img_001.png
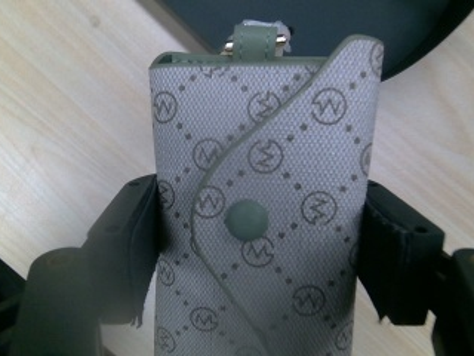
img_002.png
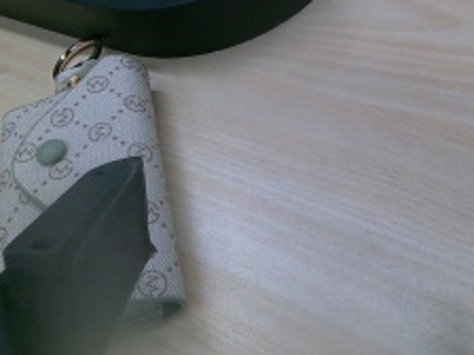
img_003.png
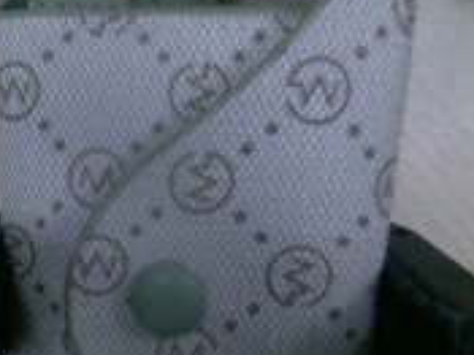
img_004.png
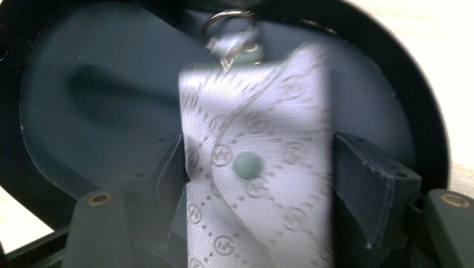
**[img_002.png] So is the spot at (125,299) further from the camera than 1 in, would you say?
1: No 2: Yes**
2

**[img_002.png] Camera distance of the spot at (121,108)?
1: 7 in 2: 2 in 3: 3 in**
1

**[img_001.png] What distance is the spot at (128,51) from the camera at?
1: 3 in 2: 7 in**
2

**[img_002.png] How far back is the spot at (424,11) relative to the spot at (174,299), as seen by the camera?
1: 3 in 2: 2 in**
2

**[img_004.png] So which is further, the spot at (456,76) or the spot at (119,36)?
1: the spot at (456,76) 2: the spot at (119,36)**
2

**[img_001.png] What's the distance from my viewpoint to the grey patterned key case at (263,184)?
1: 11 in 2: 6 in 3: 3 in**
3

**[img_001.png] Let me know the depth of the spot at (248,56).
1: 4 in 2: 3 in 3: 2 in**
2

